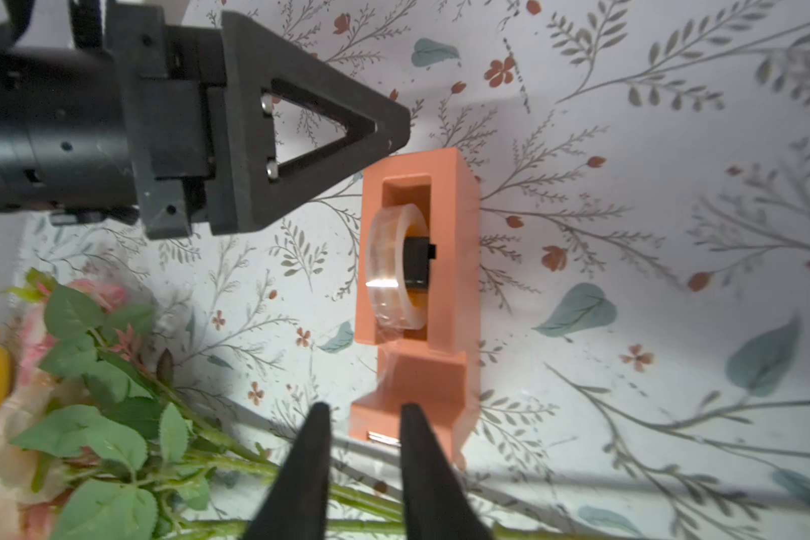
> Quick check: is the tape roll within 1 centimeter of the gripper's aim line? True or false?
False
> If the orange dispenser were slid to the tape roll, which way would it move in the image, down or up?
Up
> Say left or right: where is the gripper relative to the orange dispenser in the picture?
Left
